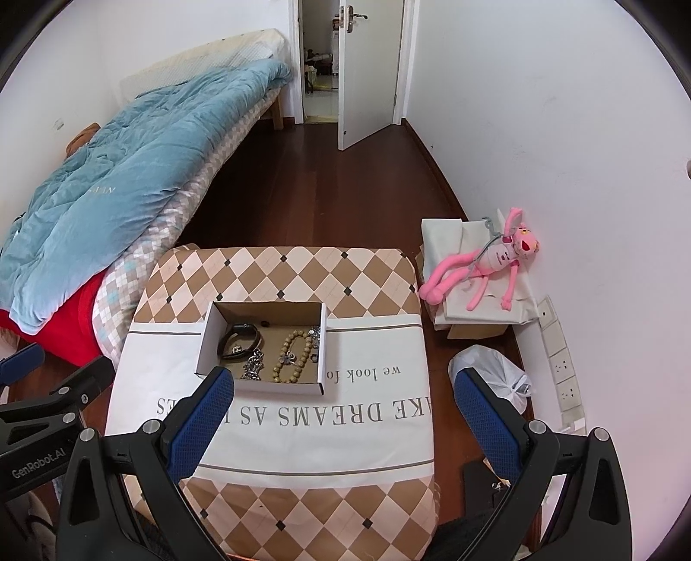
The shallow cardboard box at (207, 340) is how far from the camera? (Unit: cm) 35.7 cm
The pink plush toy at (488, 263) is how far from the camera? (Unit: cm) 77.8 cm
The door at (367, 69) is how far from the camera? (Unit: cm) 129.5 cm
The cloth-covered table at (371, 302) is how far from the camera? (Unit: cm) 46.6 cm
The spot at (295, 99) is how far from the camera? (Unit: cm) 176.5 cm
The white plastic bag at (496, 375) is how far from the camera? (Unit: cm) 66.7 cm
